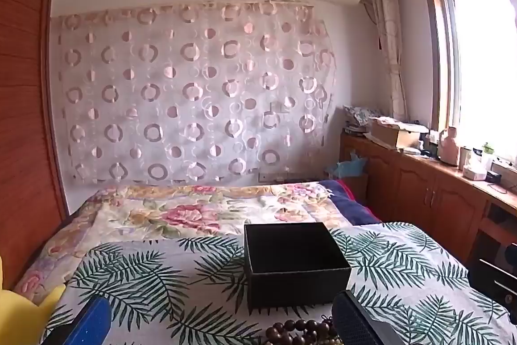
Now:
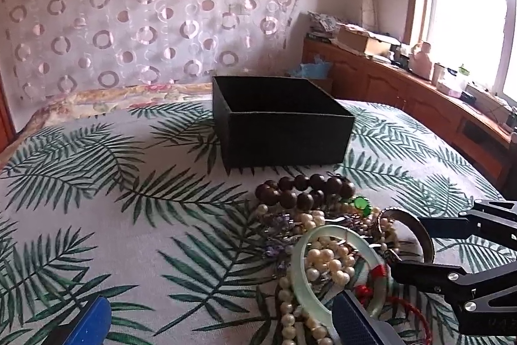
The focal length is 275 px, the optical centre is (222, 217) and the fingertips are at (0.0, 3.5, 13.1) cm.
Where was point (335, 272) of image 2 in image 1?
out of view
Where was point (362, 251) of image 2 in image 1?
out of view
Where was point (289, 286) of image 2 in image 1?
out of view
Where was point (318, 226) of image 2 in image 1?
out of view
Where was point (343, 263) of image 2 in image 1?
out of view
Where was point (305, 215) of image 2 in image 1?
out of view
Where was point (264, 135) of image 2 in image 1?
[278, 288]
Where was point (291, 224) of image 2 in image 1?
out of view
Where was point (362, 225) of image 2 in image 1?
out of view
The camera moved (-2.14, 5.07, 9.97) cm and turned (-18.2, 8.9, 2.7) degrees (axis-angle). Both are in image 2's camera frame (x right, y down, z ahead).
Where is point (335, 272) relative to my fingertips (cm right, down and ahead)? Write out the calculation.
Match in image 1: out of view, so can't triangulate
Depth by eye ≈ 15.4 cm
Right of the camera ≈ 6.8 cm
Down from the camera ≈ 3.3 cm
From the fingertips = (right, down, depth) - fingertips = (6.8, 3.3, 15.4) - (0.0, 3.5, 13.1) = (6.8, -0.2, 2.3) cm
Between the fingers? no
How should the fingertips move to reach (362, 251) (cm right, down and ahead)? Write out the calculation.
Match in image 1: out of view, so can't triangulate
Depth by eye ≈ 17.3 cm
Right of the camera ≈ 9.8 cm
Down from the camera ≈ 2.4 cm
From the fingertips = (right, down, depth) - fingertips = (9.8, 2.4, 17.3) - (0.0, 3.5, 13.1) = (9.8, -1.1, 4.2) cm
Between the fingers? no
